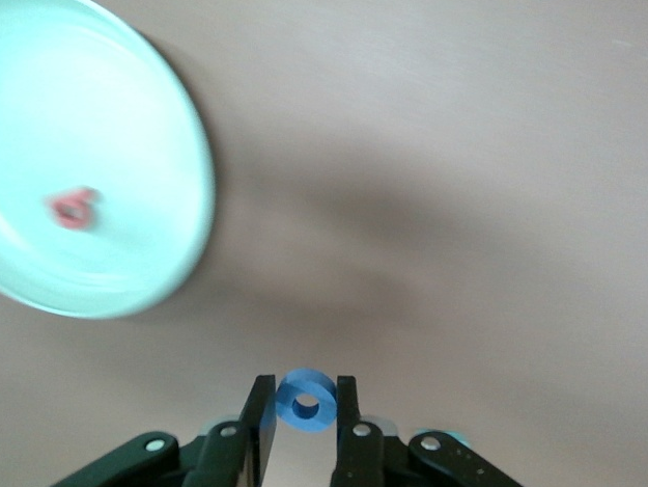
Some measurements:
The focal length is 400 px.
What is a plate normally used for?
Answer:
Serving or holding food
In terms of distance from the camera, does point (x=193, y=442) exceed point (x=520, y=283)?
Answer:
No.
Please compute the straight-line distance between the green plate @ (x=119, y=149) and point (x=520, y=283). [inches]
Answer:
~10.7 in.
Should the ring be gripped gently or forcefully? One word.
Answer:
Gently
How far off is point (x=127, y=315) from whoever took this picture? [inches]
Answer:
~11.8 in.
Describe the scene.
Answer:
A black two-fingered gripper holds a small blue ring above a plain greyish-beige surface. At the upper left is a round, light turquoise dish, partly out of frame, with a small blurry pink object in it. Soft shadows fall across the middle of the surface.
